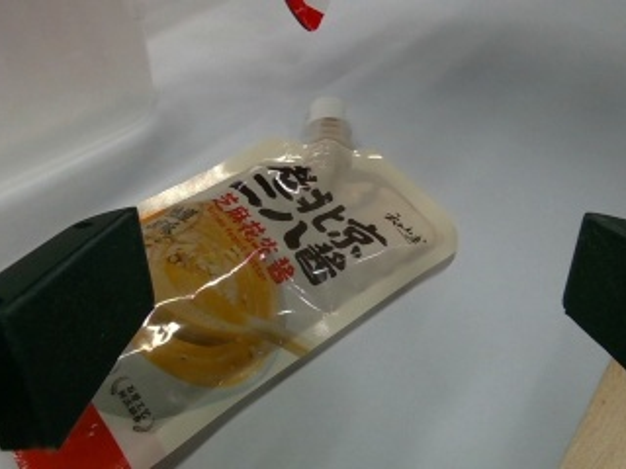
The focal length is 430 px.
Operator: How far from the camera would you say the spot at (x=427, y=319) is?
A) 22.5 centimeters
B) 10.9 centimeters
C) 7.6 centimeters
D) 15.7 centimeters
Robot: D
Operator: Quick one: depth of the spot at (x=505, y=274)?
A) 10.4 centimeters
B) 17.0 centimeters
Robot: B
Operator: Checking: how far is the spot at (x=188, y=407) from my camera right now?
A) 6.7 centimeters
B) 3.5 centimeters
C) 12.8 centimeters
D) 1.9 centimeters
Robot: C
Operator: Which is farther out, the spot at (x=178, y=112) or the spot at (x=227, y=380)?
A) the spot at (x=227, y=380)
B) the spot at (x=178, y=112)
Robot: B
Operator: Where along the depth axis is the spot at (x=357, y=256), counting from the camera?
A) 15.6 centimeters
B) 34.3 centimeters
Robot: A
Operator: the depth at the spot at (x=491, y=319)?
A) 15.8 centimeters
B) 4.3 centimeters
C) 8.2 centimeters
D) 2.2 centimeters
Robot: A
